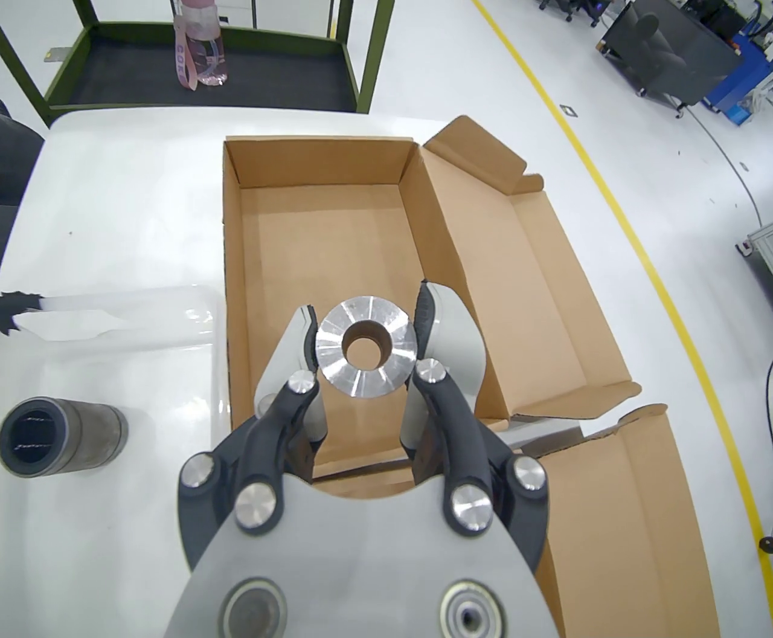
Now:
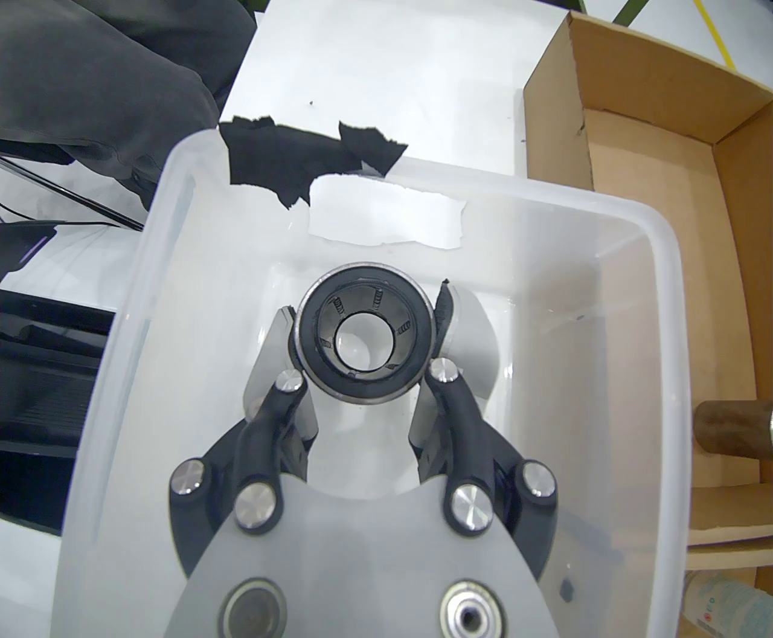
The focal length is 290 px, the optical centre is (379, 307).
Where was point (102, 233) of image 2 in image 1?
out of view
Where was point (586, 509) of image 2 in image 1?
hidden
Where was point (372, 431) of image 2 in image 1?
[130, 465]
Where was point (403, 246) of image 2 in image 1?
[108, 332]
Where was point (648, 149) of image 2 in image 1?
[339, 204]
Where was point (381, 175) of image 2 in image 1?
[36, 309]
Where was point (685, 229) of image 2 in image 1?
[370, 254]
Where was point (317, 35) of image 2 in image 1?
[72, 177]
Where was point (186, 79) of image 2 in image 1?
out of view
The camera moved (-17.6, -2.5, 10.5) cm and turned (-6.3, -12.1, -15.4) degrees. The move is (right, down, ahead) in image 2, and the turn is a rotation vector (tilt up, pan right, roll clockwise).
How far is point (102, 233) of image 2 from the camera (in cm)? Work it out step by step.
In image 1: out of view, so can't triangulate
Estimated depth: about 44.4 cm
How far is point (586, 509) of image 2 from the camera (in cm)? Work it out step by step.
In image 1: hidden, so can't triangulate
Estimated depth: about 11.6 cm
